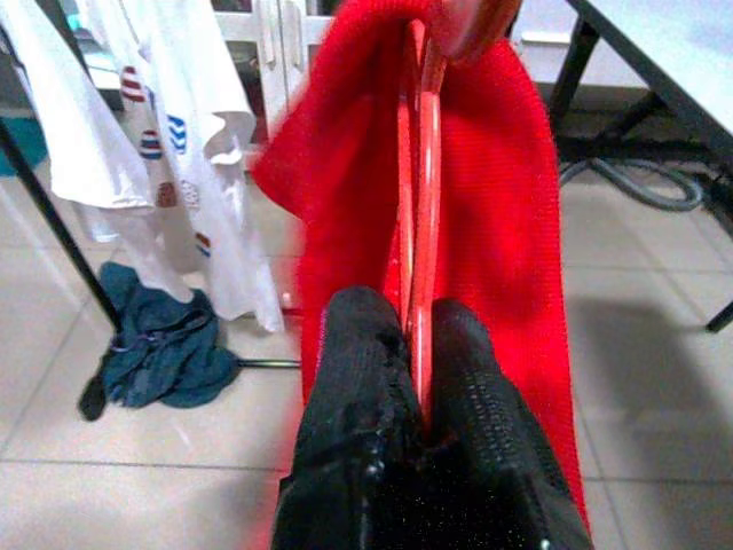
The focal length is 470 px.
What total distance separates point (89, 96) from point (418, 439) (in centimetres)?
57.5

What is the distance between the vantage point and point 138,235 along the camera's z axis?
2.247 feet

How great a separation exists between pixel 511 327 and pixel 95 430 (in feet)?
3.24

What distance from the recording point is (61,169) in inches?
20.26

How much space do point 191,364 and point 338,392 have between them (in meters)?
0.94

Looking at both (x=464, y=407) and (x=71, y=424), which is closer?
(x=464, y=407)

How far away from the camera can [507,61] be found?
94mm

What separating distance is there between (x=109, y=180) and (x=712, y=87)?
1.953ft

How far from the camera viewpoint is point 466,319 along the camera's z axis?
0.264 feet

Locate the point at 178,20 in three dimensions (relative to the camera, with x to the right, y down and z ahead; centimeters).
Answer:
(-20.5, -27.3, 50.7)

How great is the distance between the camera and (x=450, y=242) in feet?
0.39

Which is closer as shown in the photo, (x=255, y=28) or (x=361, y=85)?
(x=361, y=85)

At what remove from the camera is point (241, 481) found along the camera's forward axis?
81.2cm

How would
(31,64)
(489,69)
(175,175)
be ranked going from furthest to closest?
(175,175)
(31,64)
(489,69)

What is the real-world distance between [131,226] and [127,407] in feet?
1.41

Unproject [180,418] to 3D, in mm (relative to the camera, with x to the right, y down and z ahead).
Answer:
(-358, 293, 895)

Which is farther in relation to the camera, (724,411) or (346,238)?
(724,411)

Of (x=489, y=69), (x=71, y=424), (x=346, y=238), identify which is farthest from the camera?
(x=71, y=424)

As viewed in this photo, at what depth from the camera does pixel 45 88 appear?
1.592 ft

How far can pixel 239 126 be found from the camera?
1.726 feet

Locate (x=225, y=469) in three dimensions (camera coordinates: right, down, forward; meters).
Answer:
(-0.251, 0.362, 0.828)

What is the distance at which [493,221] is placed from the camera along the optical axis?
0.11 metres

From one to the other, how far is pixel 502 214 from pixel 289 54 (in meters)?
1.14
